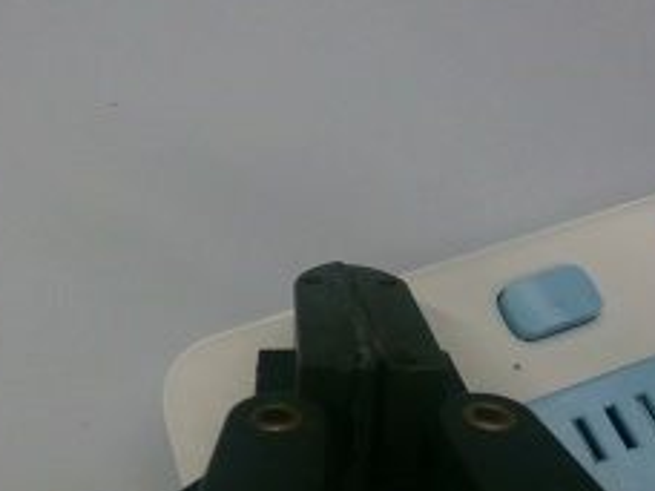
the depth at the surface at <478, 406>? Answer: 72 mm
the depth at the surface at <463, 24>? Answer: 208 mm
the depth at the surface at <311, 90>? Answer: 189 mm
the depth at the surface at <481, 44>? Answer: 203 mm
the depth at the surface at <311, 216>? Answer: 165 mm
